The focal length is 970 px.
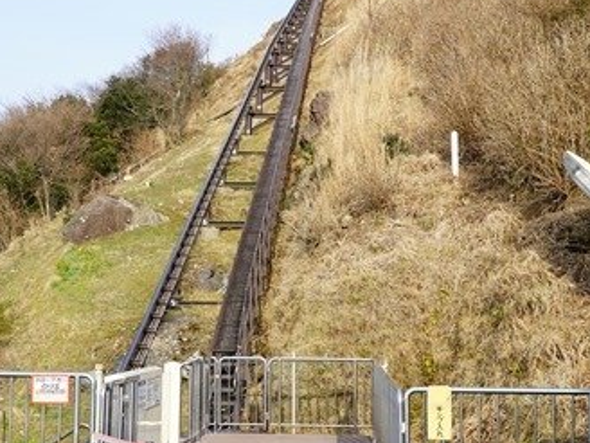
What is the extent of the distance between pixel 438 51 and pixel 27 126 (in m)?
19.0

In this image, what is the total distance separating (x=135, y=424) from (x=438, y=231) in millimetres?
6969

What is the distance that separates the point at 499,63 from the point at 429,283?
4623 millimetres

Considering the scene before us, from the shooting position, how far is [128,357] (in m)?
13.6

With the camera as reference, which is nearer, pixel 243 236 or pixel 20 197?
pixel 243 236

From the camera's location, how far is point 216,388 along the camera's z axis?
12821 millimetres

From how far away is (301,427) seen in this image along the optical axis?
1314 cm

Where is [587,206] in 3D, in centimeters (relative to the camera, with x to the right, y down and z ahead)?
(404, -21, 1364)

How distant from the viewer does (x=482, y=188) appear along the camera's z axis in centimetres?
1595

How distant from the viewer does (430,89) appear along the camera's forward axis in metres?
19.3

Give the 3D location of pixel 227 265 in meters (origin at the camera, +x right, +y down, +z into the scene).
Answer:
(-1.27, 0.83, 18.22)

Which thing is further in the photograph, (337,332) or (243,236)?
(243,236)

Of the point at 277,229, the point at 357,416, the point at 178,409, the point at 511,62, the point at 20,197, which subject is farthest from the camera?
the point at 20,197

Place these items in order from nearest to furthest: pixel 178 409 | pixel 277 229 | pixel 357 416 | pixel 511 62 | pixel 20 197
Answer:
pixel 178 409 → pixel 357 416 → pixel 511 62 → pixel 277 229 → pixel 20 197

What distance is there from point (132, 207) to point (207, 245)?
10.3 feet

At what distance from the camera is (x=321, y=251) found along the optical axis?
16476 mm

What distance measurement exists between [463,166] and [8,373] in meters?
10.5

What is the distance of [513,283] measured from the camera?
492 inches

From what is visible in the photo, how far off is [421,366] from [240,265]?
4.38m

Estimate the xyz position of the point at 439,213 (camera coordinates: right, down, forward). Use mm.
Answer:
(2291, -127, 15520)

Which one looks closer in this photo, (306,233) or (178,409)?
(178,409)

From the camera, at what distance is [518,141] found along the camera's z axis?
14.7 meters

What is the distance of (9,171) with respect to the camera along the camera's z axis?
31431 mm
